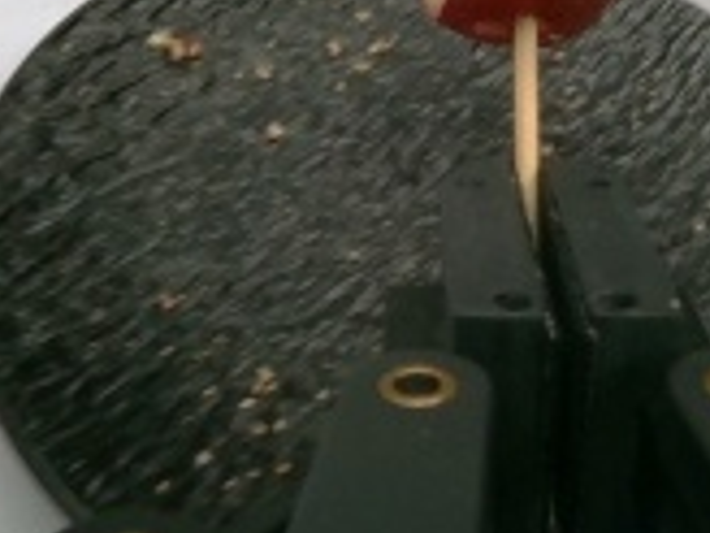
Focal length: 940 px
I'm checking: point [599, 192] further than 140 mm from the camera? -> No
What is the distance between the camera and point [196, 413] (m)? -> 0.176 m
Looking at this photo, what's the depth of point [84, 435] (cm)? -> 16.4 cm
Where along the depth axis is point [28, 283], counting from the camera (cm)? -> 18.2 cm
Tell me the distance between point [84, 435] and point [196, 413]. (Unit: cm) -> 2.0 cm
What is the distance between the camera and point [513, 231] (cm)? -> 9.1 cm
